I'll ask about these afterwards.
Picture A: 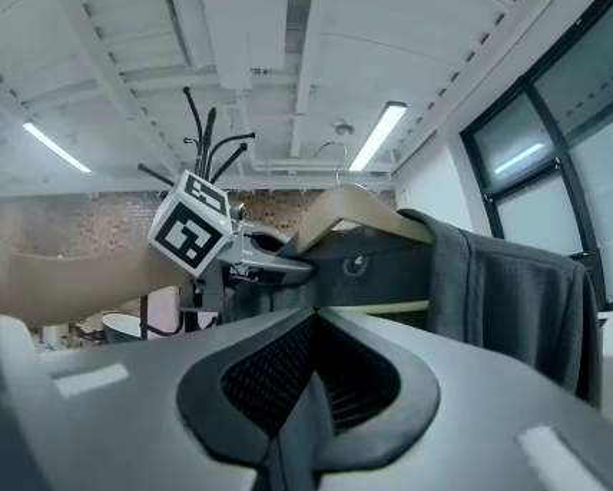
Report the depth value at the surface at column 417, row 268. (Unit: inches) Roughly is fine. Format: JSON {"value_in": 8}
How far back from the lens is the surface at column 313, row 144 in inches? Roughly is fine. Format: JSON {"value_in": 104}
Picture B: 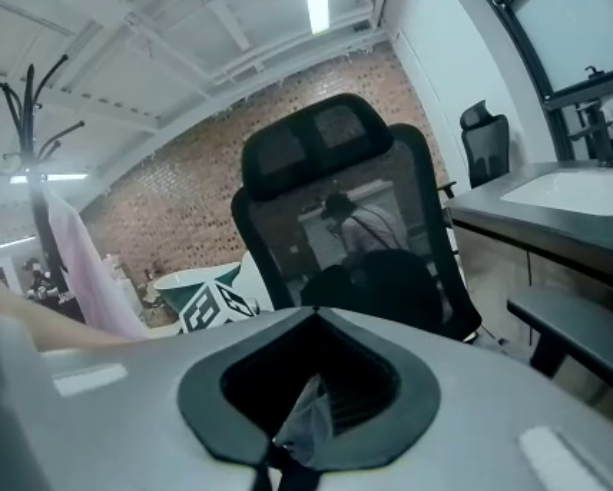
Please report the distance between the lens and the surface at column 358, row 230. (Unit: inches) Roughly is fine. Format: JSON {"value_in": 19}
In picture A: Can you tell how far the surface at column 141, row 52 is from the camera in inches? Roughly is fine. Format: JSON {"value_in": 44}
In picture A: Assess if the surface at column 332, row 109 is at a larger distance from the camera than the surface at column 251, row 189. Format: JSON {"value": false}
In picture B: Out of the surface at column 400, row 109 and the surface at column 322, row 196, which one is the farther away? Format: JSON {"value": "surface at column 400, row 109"}
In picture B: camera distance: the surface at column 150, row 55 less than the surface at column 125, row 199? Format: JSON {"value": true}
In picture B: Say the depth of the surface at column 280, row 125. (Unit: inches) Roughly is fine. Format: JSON {"value_in": 18}
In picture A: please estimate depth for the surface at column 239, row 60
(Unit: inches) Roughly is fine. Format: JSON {"value_in": 44}
